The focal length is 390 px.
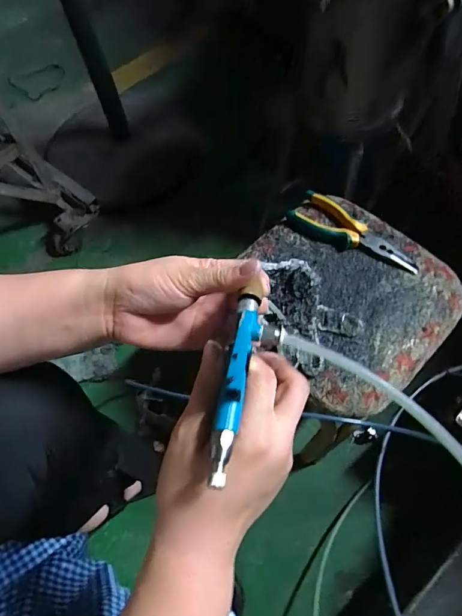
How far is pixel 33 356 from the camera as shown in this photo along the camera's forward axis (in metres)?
0.31

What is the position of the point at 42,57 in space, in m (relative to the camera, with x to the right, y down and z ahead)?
(-0.706, -0.938, 1.444)

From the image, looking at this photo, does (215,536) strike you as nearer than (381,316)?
Yes

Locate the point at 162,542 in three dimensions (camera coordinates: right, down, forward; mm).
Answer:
(-38, 131, 216)

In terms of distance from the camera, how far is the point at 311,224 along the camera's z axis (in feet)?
1.82

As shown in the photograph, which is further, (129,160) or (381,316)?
(129,160)

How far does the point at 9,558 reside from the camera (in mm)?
449

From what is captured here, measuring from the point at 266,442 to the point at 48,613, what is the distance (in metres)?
0.30

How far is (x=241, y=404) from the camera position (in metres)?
0.22

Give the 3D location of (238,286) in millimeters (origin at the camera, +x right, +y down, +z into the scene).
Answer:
(5, -15, 270)

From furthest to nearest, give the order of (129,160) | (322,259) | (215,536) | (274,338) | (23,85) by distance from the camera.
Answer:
(23,85) > (129,160) > (322,259) > (274,338) > (215,536)

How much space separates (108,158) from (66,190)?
26.4cm

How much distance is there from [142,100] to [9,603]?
1258 mm

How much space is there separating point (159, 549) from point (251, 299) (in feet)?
0.52

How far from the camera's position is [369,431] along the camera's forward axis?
759 millimetres

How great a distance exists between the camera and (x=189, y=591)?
20.9 centimetres

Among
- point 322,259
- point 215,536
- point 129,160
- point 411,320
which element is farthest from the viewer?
point 129,160

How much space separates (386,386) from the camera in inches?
9.71

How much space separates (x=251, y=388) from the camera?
0.23 metres

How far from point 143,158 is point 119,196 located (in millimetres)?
132

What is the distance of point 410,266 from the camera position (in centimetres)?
52.8

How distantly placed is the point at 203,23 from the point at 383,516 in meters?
1.68
